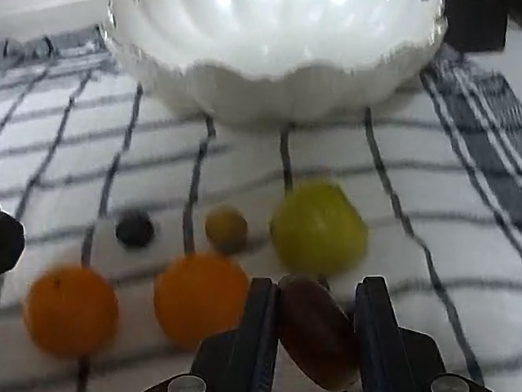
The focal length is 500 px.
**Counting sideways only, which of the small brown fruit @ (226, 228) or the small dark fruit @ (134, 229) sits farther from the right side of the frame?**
The small dark fruit

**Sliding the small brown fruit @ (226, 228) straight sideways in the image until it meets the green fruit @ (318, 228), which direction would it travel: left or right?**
Right

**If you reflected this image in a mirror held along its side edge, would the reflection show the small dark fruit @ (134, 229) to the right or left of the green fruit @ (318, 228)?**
Right

